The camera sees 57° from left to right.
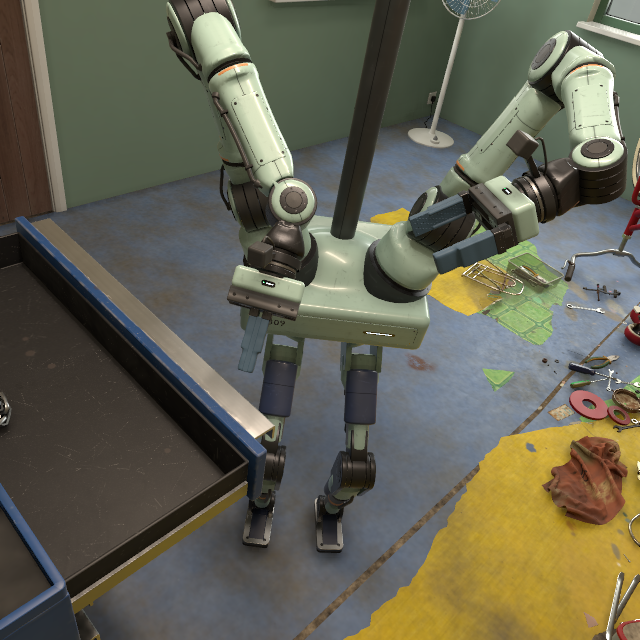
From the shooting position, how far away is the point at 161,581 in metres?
1.492

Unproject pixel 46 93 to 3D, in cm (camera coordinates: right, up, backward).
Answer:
(-111.7, 92.5, -242.7)

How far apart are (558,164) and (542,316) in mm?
2041

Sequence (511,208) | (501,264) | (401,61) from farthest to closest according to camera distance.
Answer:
(401,61) → (501,264) → (511,208)

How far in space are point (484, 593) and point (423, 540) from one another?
0.673ft

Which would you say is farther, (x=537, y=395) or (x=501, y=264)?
(x=501, y=264)

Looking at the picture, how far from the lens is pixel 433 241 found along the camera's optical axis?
1112 millimetres

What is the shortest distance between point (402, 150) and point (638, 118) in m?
1.428

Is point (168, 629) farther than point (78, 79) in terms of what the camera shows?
No

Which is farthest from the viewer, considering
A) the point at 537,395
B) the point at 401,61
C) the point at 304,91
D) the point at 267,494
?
the point at 401,61

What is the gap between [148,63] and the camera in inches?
105.88

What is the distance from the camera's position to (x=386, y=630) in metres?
1.475

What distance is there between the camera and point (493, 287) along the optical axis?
2.745 meters

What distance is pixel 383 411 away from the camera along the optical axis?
80.99 inches

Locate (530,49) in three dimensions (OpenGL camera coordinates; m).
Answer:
(1.383, 1.777, -3.903)

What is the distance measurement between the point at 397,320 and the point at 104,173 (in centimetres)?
214.4

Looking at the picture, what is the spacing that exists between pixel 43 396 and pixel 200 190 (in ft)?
8.014

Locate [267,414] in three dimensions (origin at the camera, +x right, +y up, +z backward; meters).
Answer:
(-0.115, -0.208, -1.306)

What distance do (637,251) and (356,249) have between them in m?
2.665

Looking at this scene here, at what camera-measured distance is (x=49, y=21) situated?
90.75 inches

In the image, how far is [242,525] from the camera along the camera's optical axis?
1.643 m

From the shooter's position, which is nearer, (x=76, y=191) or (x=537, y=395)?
(x=537, y=395)

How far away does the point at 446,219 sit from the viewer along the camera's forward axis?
31.80 inches
